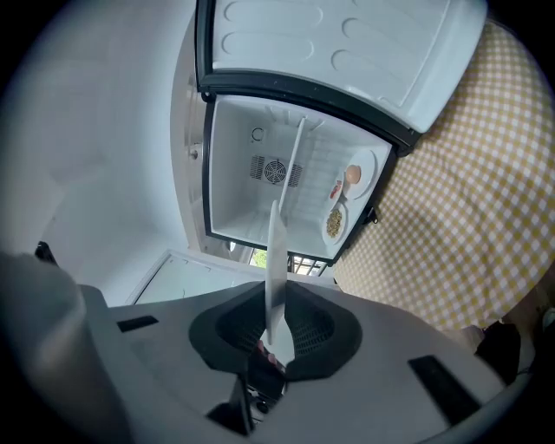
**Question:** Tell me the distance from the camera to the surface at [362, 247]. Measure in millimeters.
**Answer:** Its depth is about 367mm.

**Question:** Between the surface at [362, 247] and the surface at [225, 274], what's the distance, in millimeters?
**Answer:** Best guess: 1611mm.

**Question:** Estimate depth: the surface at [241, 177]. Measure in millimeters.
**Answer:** I'd say 496mm.

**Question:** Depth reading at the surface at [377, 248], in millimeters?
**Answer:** Maybe 301mm.

